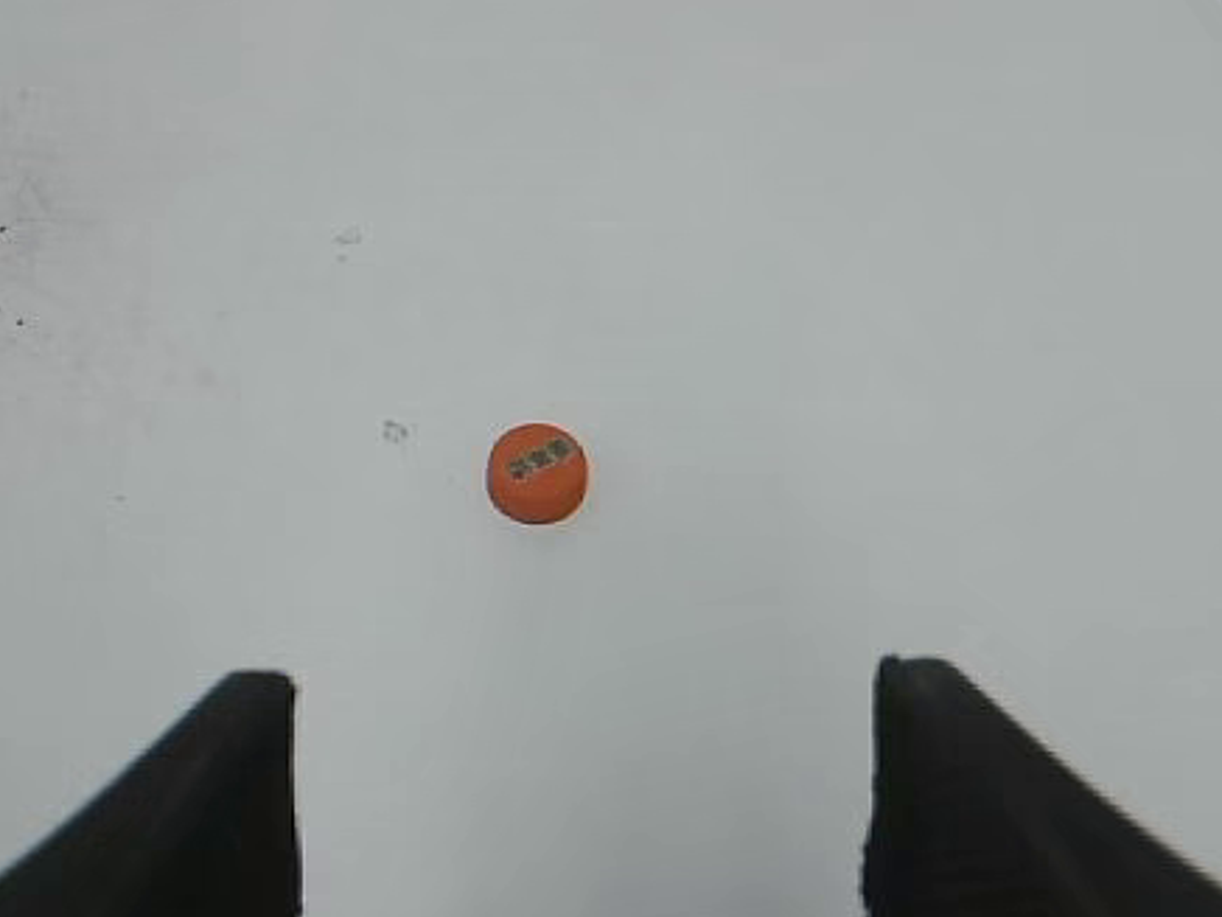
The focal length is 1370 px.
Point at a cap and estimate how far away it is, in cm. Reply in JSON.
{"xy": [539, 469], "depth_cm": 39.5}
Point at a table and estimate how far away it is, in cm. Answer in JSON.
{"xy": [881, 284], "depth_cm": 46.8}
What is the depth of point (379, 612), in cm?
37.6
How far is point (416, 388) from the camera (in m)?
0.42
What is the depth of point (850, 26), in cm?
55.1
